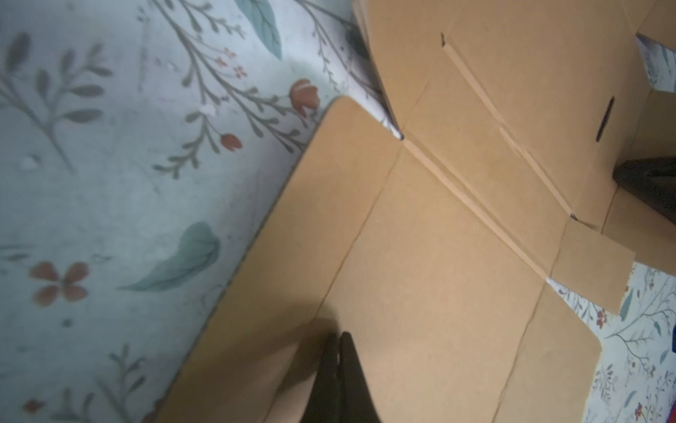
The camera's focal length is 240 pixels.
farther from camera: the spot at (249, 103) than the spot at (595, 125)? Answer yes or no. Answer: No.
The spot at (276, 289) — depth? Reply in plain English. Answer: Somewhere near 8.7 centimetres.
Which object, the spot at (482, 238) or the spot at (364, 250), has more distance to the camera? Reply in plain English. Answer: The spot at (482, 238), by depth.
